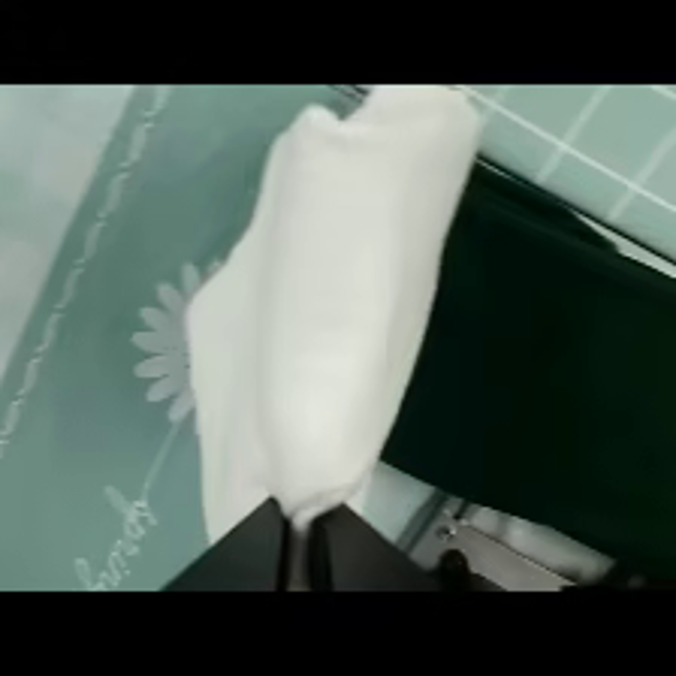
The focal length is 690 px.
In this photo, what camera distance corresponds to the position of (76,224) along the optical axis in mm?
496

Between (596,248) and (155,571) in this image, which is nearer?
(596,248)

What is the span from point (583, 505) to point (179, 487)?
28.1cm

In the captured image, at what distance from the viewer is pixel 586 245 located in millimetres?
388

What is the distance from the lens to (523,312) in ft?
1.299

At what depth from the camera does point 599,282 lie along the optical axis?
1.271ft

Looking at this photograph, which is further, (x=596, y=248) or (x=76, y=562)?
(x=76, y=562)

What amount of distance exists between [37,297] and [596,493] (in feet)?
1.332

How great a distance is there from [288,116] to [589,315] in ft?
0.747

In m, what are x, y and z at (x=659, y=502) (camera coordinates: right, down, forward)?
(0.215, 0.075, 0.408)

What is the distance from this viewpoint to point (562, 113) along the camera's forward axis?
0.404 m

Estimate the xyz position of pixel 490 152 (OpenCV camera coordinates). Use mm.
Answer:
(117, -132, 410)

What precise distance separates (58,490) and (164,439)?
9.9 centimetres

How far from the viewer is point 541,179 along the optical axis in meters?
0.408

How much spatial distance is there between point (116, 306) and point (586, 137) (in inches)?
12.90

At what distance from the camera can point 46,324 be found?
1.697ft

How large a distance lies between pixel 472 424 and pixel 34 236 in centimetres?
33.4

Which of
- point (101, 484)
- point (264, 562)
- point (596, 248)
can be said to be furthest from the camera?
point (101, 484)

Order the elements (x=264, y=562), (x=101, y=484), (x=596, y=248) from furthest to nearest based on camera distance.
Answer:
1. (x=101, y=484)
2. (x=596, y=248)
3. (x=264, y=562)

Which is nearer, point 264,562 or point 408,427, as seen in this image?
point 264,562

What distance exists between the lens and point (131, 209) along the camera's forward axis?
0.487 m

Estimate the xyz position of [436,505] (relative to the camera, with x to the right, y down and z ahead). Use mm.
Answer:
(91, 83, 439)

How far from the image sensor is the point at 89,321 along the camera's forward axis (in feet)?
1.671
